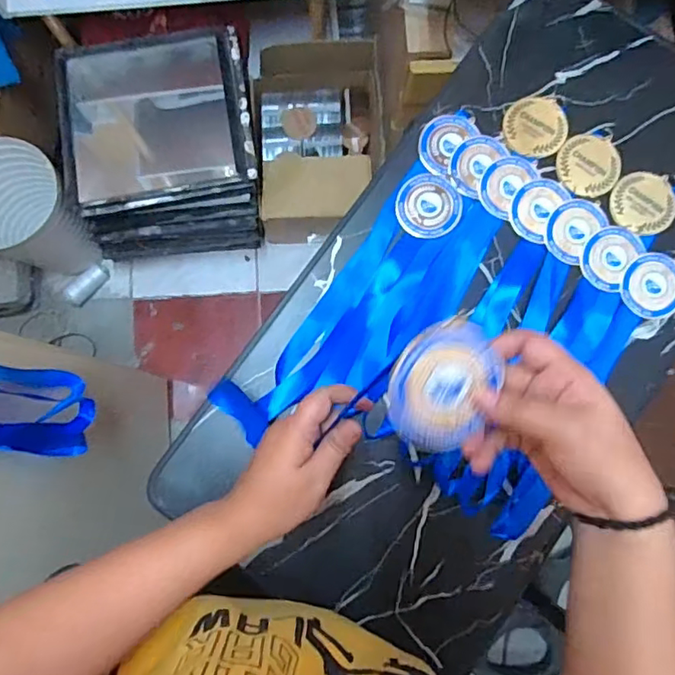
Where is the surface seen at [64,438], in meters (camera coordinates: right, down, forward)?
(-0.360, 0.133, 0.753)

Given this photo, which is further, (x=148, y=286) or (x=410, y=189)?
(x=148, y=286)

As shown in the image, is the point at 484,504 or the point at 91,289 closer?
the point at 484,504

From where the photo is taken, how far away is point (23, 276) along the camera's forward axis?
4.261ft

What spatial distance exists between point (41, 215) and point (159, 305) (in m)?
0.32

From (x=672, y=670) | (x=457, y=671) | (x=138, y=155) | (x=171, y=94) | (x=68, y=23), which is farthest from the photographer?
(x=138, y=155)

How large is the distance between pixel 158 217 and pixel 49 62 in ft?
1.28

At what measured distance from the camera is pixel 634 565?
32.6cm

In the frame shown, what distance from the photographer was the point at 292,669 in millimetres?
327

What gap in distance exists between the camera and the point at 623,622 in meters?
0.34

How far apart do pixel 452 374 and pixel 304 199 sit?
97.6 cm

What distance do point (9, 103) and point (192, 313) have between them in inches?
22.17

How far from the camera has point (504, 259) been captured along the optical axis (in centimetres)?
65.5

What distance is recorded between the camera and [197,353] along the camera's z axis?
54.95 inches

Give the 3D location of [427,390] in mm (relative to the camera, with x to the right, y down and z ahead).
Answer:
(55, 32, 345)

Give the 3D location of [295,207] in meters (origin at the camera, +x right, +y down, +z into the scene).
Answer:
(-0.094, -0.288, 1.265)

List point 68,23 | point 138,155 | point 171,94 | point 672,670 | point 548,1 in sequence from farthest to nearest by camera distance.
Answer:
point 138,155 → point 171,94 → point 68,23 → point 548,1 → point 672,670

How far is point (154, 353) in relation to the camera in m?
1.37

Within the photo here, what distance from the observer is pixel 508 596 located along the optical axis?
2.010 feet

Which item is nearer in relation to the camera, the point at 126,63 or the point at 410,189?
the point at 410,189

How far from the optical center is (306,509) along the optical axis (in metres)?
0.41

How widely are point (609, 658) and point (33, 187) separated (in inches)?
48.27

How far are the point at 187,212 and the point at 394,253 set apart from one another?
65.1cm
